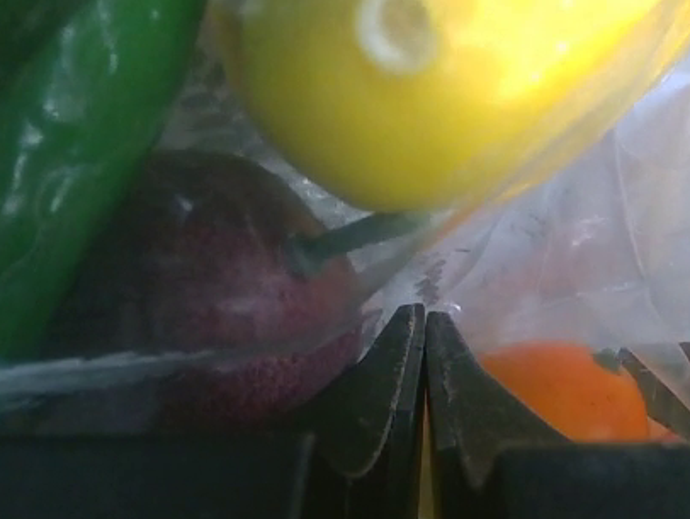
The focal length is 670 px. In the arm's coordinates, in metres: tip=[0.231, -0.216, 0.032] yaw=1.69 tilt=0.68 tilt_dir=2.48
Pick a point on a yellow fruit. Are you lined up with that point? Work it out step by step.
Yellow fruit: pixel (430, 9)
Going straight down, the gripper lands at: (397, 300)
Offset right in the image ~ -0.014 m (as if seen from straight overhead; perspective puts the point's pixel right of the landing spot)
Offset up in the image ~ 0.069 m
Image right, in the arm's axes = (cos(yaw), sin(yaw)) = (cos(1.69), sin(1.69)) = (-0.119, 0.993)
Image up, in the arm's axes = (-sin(yaw), cos(yaw)) = (-0.993, -0.119)
Move = offset right * image right + offset up * image up = -0.014 * (-0.119, 0.993) + 0.069 * (-0.993, -0.119) = (-0.067, -0.022) m
Target = tip + move = (0.231, -0.216) + (-0.067, -0.022) = (0.164, -0.238) m
Length of the move = sqrt((-0.067)**2 + (-0.022)**2) = 0.071 m
Lined up (within 0.02 m)? 0.071 >= 0.02, so no
